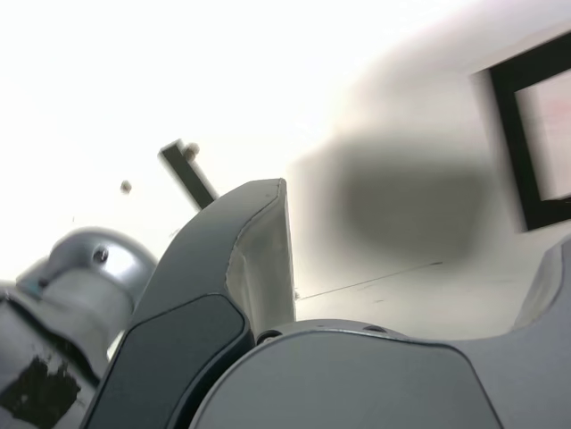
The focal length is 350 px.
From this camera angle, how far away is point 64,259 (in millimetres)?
274

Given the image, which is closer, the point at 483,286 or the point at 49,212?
the point at 483,286

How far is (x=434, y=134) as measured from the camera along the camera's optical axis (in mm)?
195

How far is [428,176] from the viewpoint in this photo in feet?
0.682

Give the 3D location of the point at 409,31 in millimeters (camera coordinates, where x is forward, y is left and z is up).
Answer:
(172, -63, 91)

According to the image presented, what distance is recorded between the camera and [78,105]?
8.89 inches

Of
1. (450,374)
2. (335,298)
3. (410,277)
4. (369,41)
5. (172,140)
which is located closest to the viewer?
(450,374)

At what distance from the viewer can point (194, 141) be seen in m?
0.224

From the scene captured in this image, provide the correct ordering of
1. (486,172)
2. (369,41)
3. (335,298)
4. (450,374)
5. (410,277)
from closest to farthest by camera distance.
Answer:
(450,374) → (369,41) → (486,172) → (410,277) → (335,298)

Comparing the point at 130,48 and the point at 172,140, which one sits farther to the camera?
the point at 172,140

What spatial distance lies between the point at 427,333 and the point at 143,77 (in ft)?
0.893

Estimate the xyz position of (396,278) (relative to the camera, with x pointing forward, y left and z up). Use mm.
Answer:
(250, -82, -46)

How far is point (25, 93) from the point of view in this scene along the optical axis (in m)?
0.228

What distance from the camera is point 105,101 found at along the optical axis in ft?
0.723

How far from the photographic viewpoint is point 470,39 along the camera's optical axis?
0.169 m

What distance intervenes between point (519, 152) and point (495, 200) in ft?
0.102

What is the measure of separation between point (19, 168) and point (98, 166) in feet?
0.227

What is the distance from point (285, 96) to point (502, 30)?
0.365 feet

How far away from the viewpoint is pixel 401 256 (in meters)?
0.240

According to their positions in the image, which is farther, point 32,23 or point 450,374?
point 32,23

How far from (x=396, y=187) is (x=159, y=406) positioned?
18.9 centimetres

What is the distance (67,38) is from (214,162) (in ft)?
0.365

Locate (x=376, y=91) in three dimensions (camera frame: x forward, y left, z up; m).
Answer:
(0.189, -0.051, 0.067)
